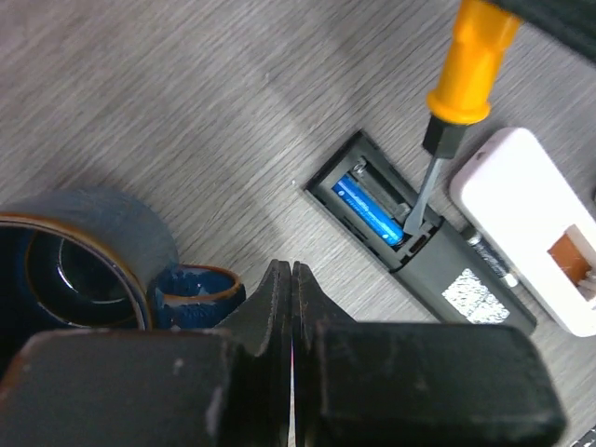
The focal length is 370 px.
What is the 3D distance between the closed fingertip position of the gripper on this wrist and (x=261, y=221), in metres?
0.035

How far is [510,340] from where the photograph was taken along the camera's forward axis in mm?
34

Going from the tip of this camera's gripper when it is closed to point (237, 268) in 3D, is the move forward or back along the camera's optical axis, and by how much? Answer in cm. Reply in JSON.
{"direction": "forward", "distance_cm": 2.7}

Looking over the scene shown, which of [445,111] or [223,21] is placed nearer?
[445,111]

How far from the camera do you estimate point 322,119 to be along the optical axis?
17.0 cm

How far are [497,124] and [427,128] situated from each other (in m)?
0.090

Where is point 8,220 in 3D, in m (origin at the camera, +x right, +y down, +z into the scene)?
(-0.066, -0.001, 0.082)

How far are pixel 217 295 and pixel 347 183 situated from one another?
0.086 metres

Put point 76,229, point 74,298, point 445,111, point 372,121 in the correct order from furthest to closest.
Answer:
point 372,121, point 74,298, point 445,111, point 76,229

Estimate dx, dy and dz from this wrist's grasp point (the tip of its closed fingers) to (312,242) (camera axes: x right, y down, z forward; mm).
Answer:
(10, -10, 32)

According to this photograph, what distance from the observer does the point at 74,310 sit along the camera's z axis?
0.151 metres

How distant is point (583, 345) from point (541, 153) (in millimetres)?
140

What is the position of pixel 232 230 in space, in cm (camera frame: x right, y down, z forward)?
(-3.1, 0.2, 17.2)

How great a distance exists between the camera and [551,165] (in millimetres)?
181

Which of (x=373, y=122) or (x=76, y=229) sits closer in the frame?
(x=76, y=229)

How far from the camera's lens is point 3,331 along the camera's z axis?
123 mm

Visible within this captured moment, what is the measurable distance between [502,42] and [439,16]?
94 mm

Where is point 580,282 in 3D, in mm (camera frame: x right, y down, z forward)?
(163, 33, 209)

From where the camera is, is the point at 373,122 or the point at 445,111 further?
the point at 373,122

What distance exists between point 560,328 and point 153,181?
252mm

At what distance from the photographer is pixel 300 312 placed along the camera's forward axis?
9.2 centimetres

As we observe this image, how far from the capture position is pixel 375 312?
19.7 cm

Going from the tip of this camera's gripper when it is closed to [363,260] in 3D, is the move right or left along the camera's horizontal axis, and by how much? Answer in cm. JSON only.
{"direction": "right", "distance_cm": 3.7}

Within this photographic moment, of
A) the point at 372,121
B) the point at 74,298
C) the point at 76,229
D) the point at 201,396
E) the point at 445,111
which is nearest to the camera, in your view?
the point at 201,396

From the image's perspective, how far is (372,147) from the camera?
0.559 ft

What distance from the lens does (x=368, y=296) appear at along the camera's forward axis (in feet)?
0.635

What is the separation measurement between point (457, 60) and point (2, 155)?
0.562 ft
